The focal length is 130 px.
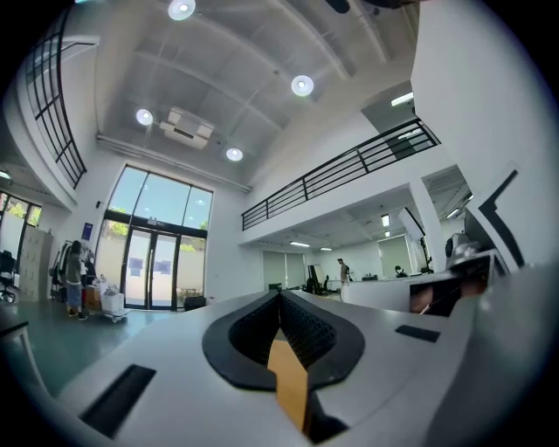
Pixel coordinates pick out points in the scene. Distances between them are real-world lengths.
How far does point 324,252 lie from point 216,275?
196.97 inches

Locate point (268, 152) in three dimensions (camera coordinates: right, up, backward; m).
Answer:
(-0.321, 2.769, -4.275)

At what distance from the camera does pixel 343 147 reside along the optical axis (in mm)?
2451

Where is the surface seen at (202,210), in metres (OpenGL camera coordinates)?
(-2.591, 0.667, -4.154)

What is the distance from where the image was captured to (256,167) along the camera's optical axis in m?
4.665

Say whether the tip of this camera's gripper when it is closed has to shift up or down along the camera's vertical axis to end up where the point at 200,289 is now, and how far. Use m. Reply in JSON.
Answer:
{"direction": "down", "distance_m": 1.760}

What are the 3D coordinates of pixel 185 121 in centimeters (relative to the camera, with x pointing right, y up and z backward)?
(-233.8, 276.4, -237.9)

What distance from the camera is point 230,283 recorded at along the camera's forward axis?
402.7cm

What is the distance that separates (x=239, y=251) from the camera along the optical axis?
4582 mm

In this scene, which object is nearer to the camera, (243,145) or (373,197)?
(373,197)

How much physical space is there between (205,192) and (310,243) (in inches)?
172.88

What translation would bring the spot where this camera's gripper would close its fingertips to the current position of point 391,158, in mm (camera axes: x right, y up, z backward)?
(2009, 1326, -1622)

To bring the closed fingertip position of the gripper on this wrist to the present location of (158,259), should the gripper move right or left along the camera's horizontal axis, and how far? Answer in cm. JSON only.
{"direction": "left", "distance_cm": 332.4}

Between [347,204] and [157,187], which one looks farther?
[157,187]

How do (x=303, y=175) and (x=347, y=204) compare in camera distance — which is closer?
(x=347, y=204)

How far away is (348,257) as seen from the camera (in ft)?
19.319

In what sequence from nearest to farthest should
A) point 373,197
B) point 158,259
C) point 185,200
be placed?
point 373,197 < point 158,259 < point 185,200

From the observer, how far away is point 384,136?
1785 millimetres

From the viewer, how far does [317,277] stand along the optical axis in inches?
243.96

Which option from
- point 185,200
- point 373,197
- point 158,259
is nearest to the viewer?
point 373,197

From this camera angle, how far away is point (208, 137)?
3.064 metres

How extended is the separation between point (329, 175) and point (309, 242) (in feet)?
9.593

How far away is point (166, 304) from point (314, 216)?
4.437 metres

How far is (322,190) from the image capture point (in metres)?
2.724

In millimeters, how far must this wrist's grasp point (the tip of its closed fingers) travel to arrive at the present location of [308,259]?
7110

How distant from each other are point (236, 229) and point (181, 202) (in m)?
2.086

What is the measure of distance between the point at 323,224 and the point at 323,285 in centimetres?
400.8
